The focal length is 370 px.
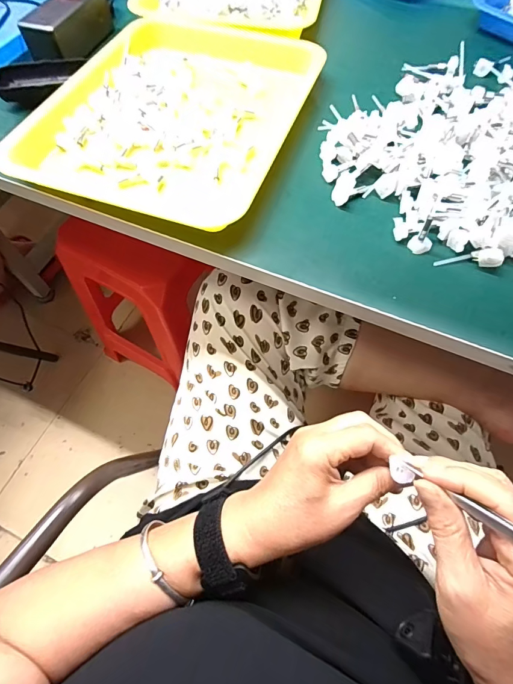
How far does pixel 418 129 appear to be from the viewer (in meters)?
0.39

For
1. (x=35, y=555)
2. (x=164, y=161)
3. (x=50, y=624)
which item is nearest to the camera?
(x=50, y=624)

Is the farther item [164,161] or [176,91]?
[176,91]

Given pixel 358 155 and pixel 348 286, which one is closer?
pixel 348 286

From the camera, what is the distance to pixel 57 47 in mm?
458

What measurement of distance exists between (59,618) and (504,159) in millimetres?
526

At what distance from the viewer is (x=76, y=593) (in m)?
0.26

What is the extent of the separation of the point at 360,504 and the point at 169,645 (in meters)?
0.15

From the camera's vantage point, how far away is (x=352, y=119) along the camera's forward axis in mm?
387

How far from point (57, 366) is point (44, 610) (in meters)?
0.96

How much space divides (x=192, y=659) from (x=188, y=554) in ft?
0.18

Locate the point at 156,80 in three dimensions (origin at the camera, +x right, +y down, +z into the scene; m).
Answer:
(-0.121, -0.315, 0.439)

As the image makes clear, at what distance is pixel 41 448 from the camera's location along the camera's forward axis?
3.229 ft

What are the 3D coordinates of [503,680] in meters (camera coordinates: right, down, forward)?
(0.133, 0.182, 0.201)

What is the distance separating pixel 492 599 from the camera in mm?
204

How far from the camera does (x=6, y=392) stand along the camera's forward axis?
1055mm

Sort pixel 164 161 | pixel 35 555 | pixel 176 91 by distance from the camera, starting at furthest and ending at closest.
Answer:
1. pixel 176 91
2. pixel 164 161
3. pixel 35 555

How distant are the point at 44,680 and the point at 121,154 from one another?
44.3cm

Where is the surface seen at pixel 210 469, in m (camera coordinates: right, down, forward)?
(-0.053, 0.146, 0.427)

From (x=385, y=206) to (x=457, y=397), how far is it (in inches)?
10.21

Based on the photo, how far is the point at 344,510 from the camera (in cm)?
25.2

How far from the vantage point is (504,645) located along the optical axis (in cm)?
19.7

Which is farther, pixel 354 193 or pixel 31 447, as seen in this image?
pixel 31 447
